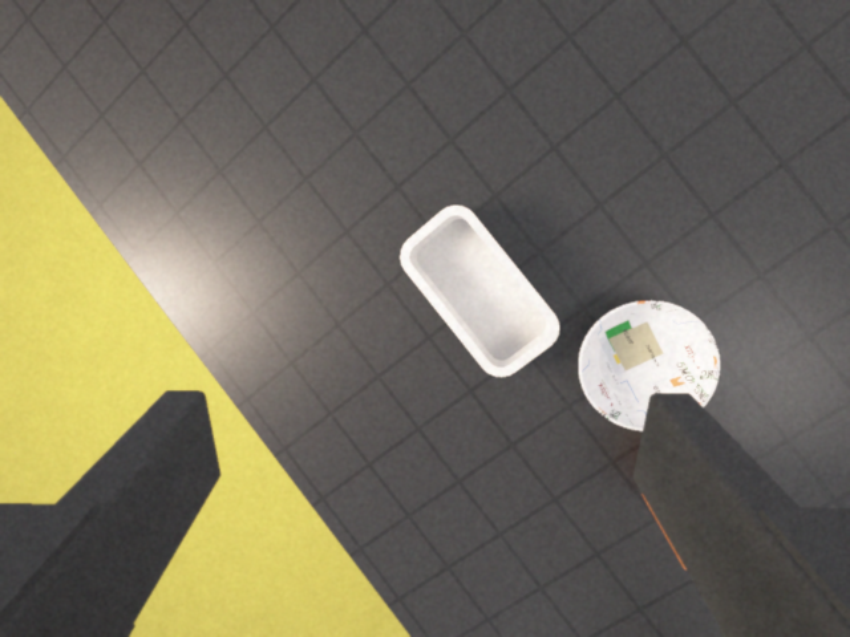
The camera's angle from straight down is 12°.
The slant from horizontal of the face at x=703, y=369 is 57°.
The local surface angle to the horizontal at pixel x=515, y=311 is 0°.
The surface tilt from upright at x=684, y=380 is 47°.
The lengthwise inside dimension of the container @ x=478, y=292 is 11.8cm.
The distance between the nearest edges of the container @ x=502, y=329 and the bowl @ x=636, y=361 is 2.1cm.
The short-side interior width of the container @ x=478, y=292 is 5.4cm.
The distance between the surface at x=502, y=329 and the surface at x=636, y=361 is 10.9cm.
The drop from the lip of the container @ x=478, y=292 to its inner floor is 3.0cm.
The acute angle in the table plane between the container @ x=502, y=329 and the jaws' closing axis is 51°.
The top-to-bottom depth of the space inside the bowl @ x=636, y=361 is 2.6cm.
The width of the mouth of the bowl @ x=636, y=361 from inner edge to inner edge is 9.6cm.
